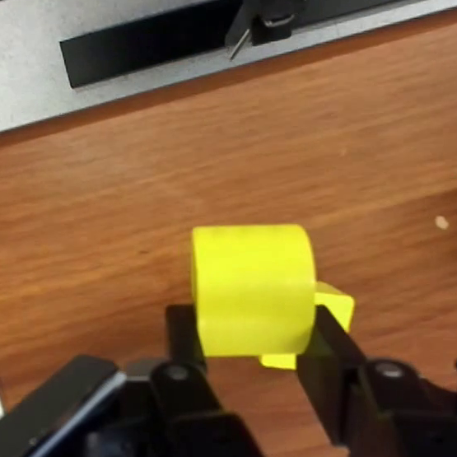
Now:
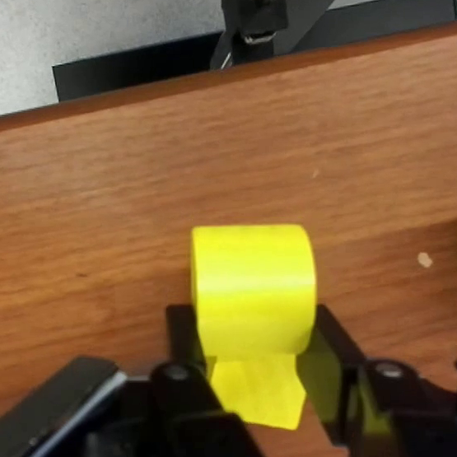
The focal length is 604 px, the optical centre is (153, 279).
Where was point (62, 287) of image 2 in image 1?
[127, 263]
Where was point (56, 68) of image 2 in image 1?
[63, 44]
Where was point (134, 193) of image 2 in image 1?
[186, 178]
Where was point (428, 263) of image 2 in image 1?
[445, 225]
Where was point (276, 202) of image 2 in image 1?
[310, 179]
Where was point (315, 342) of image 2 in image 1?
on the gripper
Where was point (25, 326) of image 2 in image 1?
[97, 298]
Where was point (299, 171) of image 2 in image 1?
[329, 151]
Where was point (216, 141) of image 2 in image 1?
[255, 128]
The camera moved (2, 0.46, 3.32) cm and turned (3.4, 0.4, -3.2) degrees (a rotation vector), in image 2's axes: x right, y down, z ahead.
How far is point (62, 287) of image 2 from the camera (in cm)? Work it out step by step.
In image 1: (127, 263)
Lens distortion: small
With the camera's turn undone = (127, 263) rotated by (-3.4, -0.4, 3.2) degrees = (123, 297)
Disparity in x = 123 − 62 = 61 px
Pixels from centre = 123 − 153 = -30 px
Depth = (focal length × move right − pixels from centre × move ahead) / disparity = (604 × 2 − (-30) × 3.32) / 61 = (1208 − (-99.6)) / 61 = 1307.6 / 61 = 21.4 cm
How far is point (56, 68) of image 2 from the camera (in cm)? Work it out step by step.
In image 1: (63, 44)
Lens distortion: small
With the camera's turn undone = (63, 44) rotated by (-3.4, -0.4, 3.2) degrees = (73, 80)
Disparity in x = 73 − 56 = 17 px
Pixels from centre = 73 − 153 = -80 px
Depth = (focal length × move right − pixels from centre × move ahead) / disparity = (604 × 2 − (-80) × 3.32) / 17 = (1208 − (-265.6)) / 17 = 1473.6 / 17 = 86.7 cm
